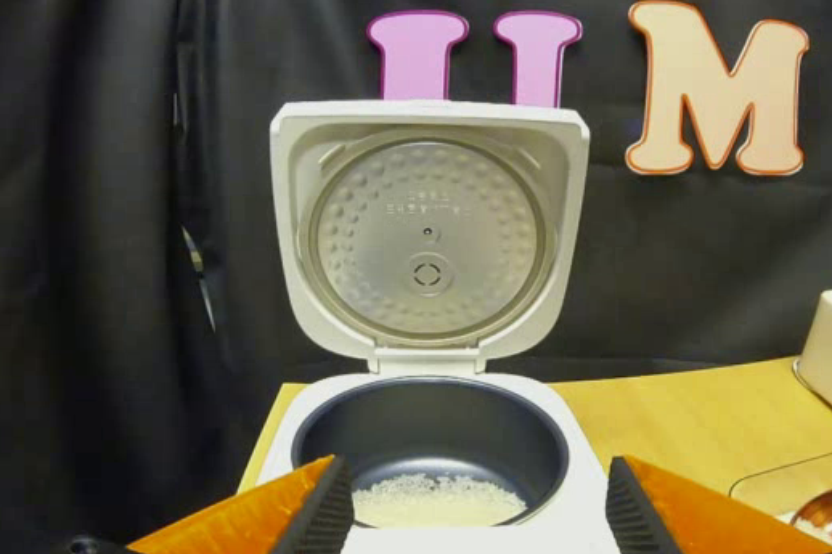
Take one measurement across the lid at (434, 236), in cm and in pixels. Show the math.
Actual size ≈ 22.8 cm
Endpoints: (278, 236), (575, 236)
Apparent size = 575 − 278 = 297 px
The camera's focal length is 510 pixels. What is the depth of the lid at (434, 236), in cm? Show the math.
Depth = focal length × actual size / apparent size = 510 × 22.8 / 297 = 39.2 cm
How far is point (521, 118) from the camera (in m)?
0.337
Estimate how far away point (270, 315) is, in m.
0.704
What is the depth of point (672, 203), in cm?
74.8
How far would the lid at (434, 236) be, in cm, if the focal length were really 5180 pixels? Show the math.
Depth = focal length × actual size / apparent size = 5180 × 22.8 / 297 = 397.7 cm
